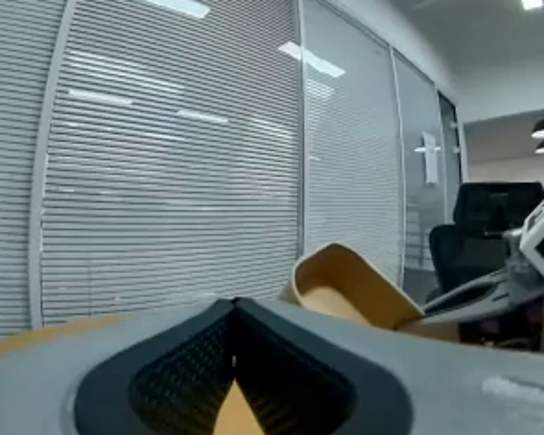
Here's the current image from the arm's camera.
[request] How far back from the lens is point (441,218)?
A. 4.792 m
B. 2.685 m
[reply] B. 2.685 m
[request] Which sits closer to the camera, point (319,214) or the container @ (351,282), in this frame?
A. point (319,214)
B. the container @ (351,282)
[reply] B. the container @ (351,282)
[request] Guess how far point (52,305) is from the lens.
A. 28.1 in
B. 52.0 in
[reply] A. 28.1 in
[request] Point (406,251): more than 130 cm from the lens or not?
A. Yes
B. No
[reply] A. Yes
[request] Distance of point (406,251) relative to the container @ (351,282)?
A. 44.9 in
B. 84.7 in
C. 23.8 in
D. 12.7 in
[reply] B. 84.7 in
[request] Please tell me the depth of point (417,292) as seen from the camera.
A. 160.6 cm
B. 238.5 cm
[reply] B. 238.5 cm
